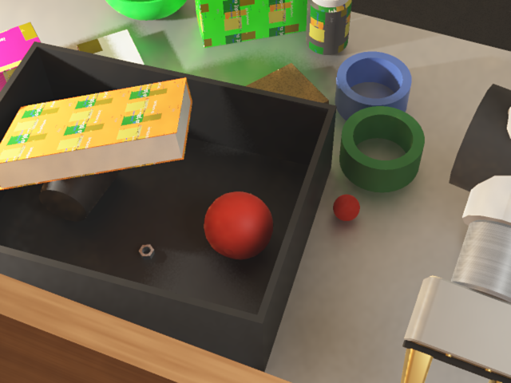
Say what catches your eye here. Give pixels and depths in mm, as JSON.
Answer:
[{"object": "ball", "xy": [346, 207], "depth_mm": 985}]

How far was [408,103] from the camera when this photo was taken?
3.685 ft

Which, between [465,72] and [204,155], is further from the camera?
[465,72]

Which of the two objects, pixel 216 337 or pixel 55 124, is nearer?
pixel 216 337

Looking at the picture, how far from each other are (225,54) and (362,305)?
0.448 metres

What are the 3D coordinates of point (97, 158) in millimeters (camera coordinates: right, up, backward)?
(-170, 36, -871)

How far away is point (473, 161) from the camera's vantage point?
2.229 ft

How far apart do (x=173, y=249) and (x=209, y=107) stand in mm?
187

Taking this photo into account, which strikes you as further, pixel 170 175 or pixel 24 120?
pixel 170 175

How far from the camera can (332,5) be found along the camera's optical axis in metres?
1.102

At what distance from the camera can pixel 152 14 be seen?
118.3 cm

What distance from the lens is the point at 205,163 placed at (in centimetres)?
106.5

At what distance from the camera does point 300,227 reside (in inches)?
35.64

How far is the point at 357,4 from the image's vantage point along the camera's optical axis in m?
2.171

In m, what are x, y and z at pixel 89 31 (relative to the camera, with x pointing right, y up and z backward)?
(-0.251, 0.242, -1.224)

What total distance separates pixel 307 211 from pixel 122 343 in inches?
21.77

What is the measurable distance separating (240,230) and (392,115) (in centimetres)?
27.4

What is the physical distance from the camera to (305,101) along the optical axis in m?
0.968
